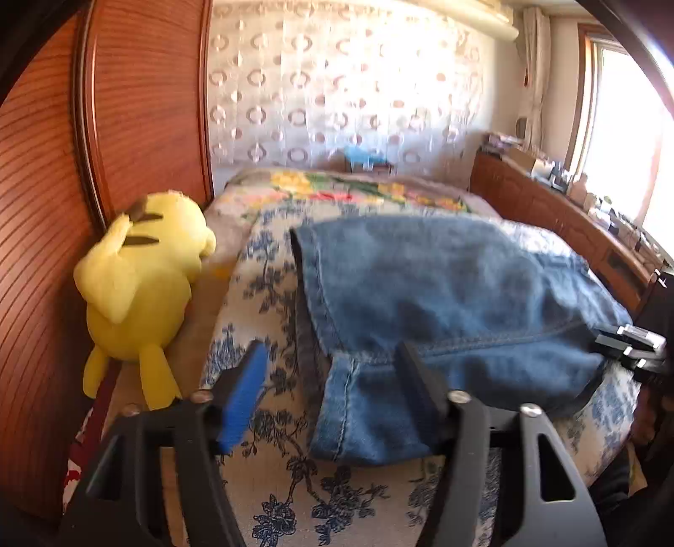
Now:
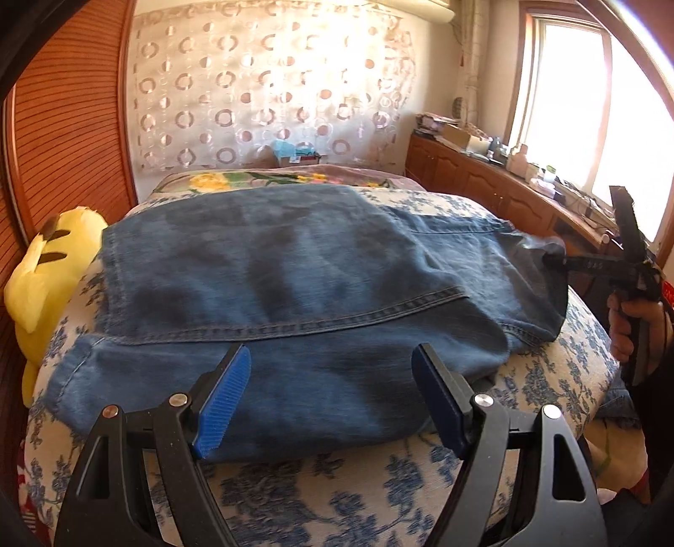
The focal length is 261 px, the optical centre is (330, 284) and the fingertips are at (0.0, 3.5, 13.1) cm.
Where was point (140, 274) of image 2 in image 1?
[343, 281]
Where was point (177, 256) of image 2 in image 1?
[381, 268]
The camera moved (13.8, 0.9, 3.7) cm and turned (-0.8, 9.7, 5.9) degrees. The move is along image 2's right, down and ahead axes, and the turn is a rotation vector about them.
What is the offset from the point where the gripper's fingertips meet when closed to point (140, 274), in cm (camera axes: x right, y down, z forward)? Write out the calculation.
Same point in image 1: (343, 281)
Lens distortion: too large to triangulate
Depth by eye: about 16.9 cm
Right of the camera: about -15.3 cm
Down from the camera: about -0.7 cm
Offset = (right, down, depth) - fingertips = (-15.3, -0.7, 16.9) - (0.0, 3.5, 13.1) = (-15.3, -4.2, 3.8) cm
Between the fingers? no
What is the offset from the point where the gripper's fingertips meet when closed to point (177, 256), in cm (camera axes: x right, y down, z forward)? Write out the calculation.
Same point in image 1: (381, 268)
Lens distortion: too large to triangulate
Depth by eye: about 18.4 cm
Right of the camera: about -12.4 cm
Down from the camera: about -2.2 cm
Offset = (right, down, depth) - fingertips = (-12.4, -2.2, 18.4) - (0.0, 3.5, 13.1) = (-12.4, -5.7, 5.3) cm
Between the fingers? no
